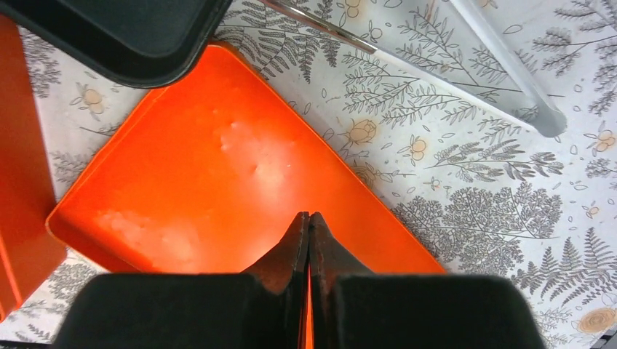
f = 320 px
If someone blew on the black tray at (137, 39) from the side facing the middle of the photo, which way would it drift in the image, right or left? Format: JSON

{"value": "left"}

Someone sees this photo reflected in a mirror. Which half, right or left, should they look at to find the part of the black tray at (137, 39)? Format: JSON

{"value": "right"}

